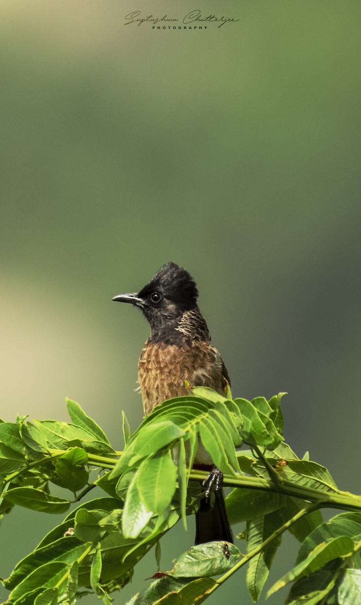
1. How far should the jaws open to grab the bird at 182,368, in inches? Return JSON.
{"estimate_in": 2}
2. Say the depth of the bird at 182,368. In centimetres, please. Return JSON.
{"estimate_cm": 55}
